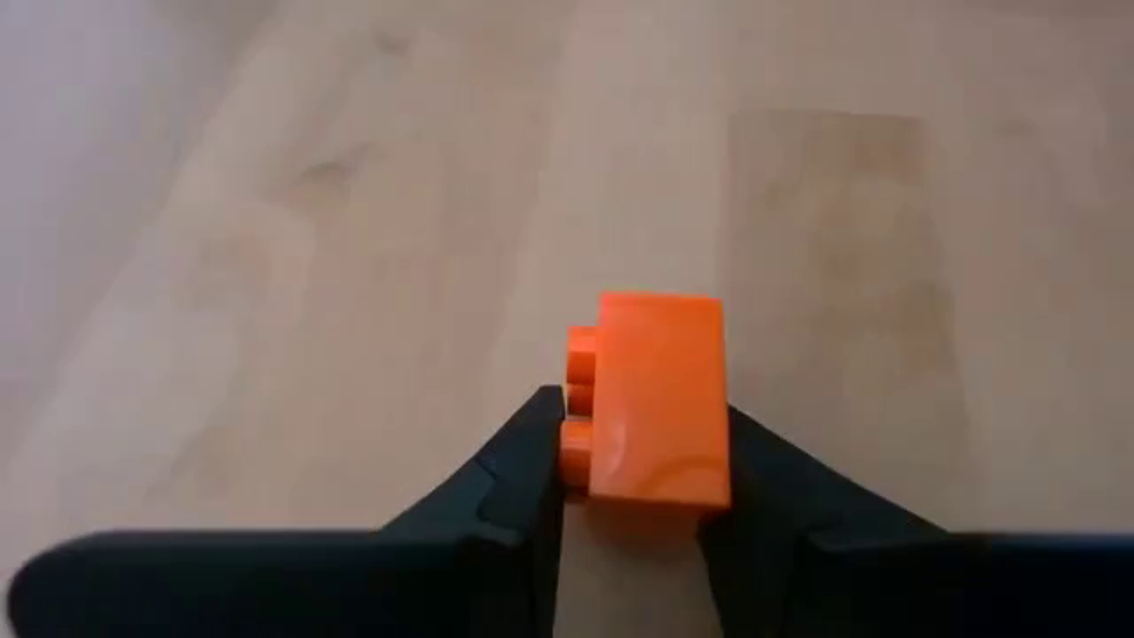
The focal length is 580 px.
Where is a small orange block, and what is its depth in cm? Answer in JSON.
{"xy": [647, 357], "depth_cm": 8.3}
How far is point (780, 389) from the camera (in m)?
0.11
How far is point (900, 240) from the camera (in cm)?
12.8
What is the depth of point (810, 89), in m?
0.15
